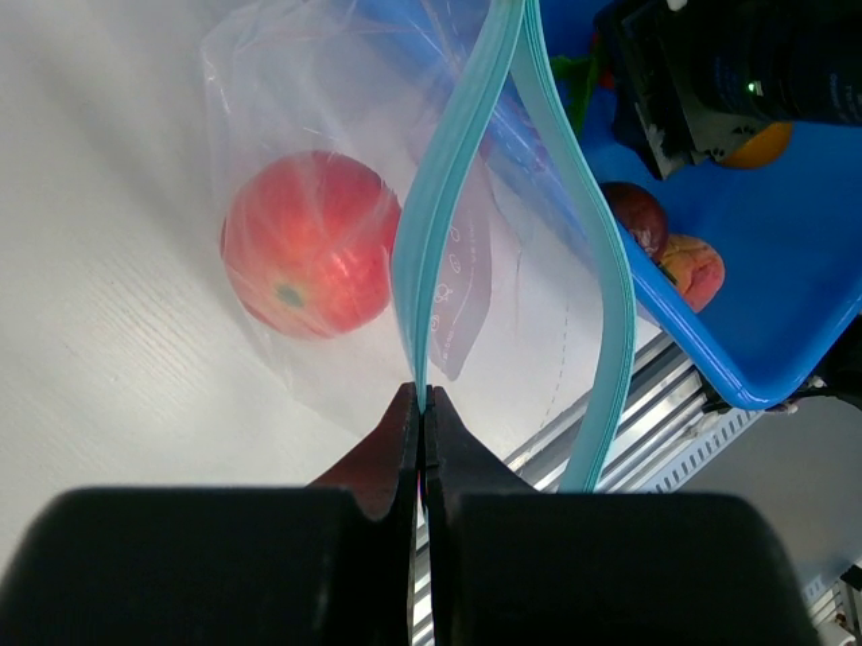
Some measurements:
Q: Determine if the end effector, advanced 9 cm along its pointing direction, would still be short of the bag seen at 270,108. (Y/N)
A: Y
Q: Does the ray from the fingers go within 4.1 cm of the red tomato seen at 310,260? (Y/N)
A: N
Q: what's the side-to-side gap from the fingers to the bag seen at 270,108
[centimeters] Round it. Reply in plain English.
A: Probably 9 cm left.
Q: State the distance between the gripper fingertips and the tray seen at 754,338. [centimeters] Round it. Reply in plain English.
A: 30 cm, roughly.
Q: Give the along-axis distance from the fingertip plane to the red tomato seen at 310,260. [centimeters] Round it. Reply in plain English.
A: Estimated 9 cm.
